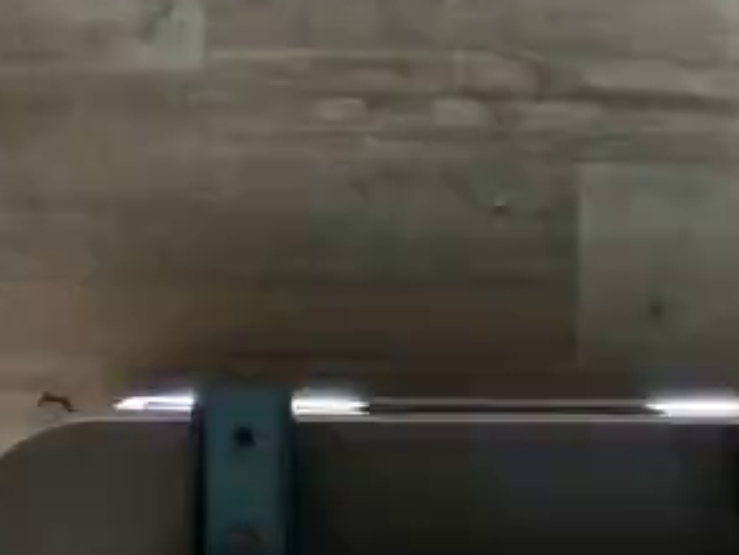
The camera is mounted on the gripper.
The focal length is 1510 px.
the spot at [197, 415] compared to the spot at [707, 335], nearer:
The spot at [197, 415].
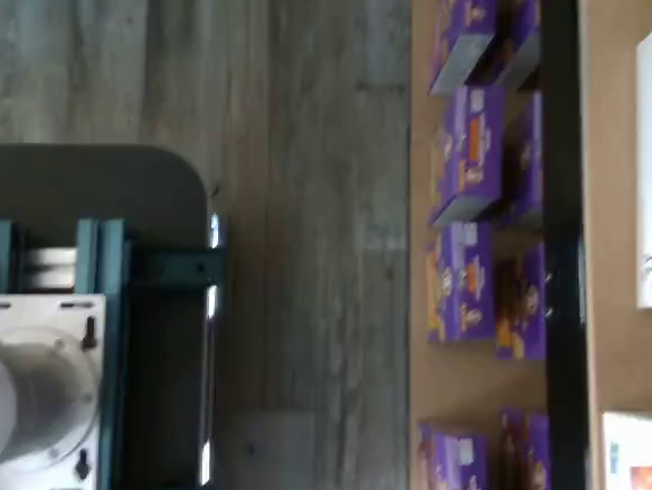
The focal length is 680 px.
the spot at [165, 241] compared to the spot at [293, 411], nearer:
The spot at [165, 241].
